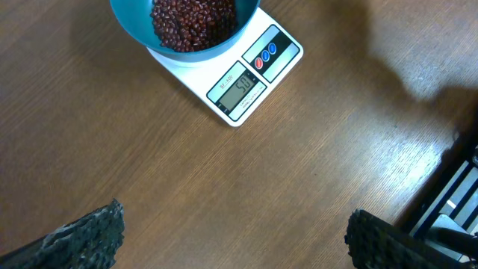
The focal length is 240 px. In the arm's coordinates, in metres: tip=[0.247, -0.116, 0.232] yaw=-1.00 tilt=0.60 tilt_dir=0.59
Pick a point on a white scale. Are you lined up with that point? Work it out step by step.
White scale: pixel (233, 79)
Where the gripper would land if it went straight down: (240, 184)
Offset right in the picture ≈ -0.012 m
Offset up in the picture ≈ 0.143 m
Picture right, in the arm's axes = (cos(yaw), sin(yaw)) = (cos(-1.00), sin(-1.00)) = (0.540, -0.841)
Picture up, in the arm's axes = (-sin(yaw), cos(yaw)) = (0.841, 0.540)
Move = offset right × picture right + offset up × picture up = -0.012 × (0.540, -0.841) + 0.143 × (0.841, 0.540) = (0.114, 0.087) m
New position = tip + move = (0.247, -0.116) + (0.114, 0.087) = (0.361, -0.029) m
Distance to move = √(0.114² + 0.087²) = 0.143 m
Lined up (within 0.02 m)? 0.143 ≥ 0.02, so no
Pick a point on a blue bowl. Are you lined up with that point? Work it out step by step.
Blue bowl: pixel (131, 10)
Where the gripper would land if it went straight down: (240, 184)
Offset right in the picture ≈ -0.131 m
Offset up in the picture ≈ 0.205 m
Picture right, in the arm's axes = (cos(yaw), sin(yaw)) = (cos(-1.00), sin(-1.00)) = (0.540, -0.841)
Picture up, in the arm's axes = (-sin(yaw), cos(yaw)) = (0.841, 0.540)
Move = offset right × picture right + offset up × picture up = -0.131 × (0.540, -0.841) + 0.205 × (0.841, 0.540) = (0.102, 0.221) m
New position = tip + move = (0.247, -0.116) + (0.102, 0.221) = (0.349, 0.105) m
Distance to move = √(0.102² + 0.221²) = 0.243 m
Lined up (within 0.02 m)? 0.243 ≥ 0.02, so no
